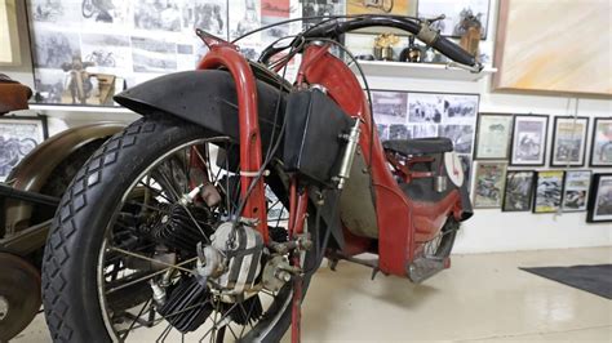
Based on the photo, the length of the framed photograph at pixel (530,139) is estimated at 0.29m.
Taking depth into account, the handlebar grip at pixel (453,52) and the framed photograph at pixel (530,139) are 1.52m apart.
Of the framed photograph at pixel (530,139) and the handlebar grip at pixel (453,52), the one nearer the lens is the handlebar grip.
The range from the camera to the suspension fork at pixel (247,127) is 1.05m.
